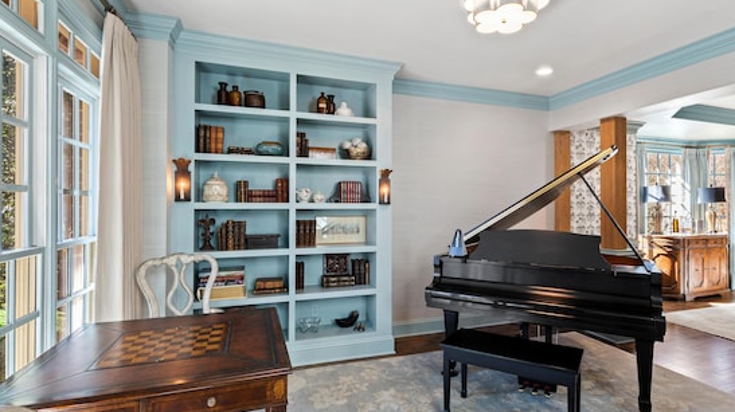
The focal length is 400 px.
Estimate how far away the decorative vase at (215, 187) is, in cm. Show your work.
Edges: (215, 172), (215, 202)
Real size ≈ 25.0 cm
Size in the image = 202 - 172 = 30 px
Distance from the camera = focal length * real size / size in the image = 400 * 25.0 / 30 = 333.3 cm
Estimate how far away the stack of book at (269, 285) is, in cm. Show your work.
Edges: (253, 286), (285, 285)
Real size ≈ 28.5 cm
Size in the image = sqrt((285 - 253)^2 + (286 - 285)^2) = 32 px
Distance from the camera = focal length * real size / size in the image = 400 * 28.5 / 32 = 356.2 cm
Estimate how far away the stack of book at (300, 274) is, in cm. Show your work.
Edges: (299, 261), (299, 291)
Real size ≈ 27.7 cm
Size in the image = 291 - 261 = 30 px
Distance from the camera = focal length * real size / size in the image = 400 * 27.7 / 30 = 369.3 cm
